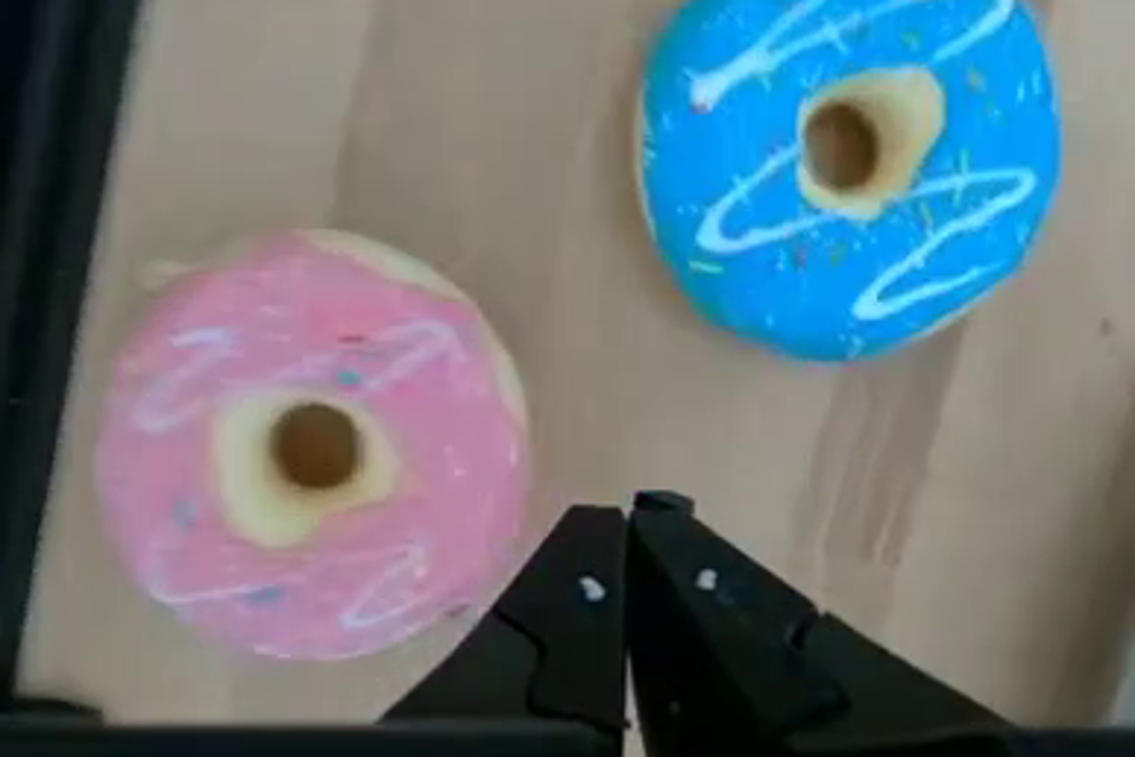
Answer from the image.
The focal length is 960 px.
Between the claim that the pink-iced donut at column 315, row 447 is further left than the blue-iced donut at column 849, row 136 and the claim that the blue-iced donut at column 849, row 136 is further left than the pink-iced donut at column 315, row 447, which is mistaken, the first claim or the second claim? the second claim
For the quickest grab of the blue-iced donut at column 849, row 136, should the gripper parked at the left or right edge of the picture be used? right
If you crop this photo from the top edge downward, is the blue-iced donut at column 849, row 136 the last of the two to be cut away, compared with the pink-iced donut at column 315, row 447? no
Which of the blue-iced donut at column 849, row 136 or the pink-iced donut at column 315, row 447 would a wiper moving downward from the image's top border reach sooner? the blue-iced donut
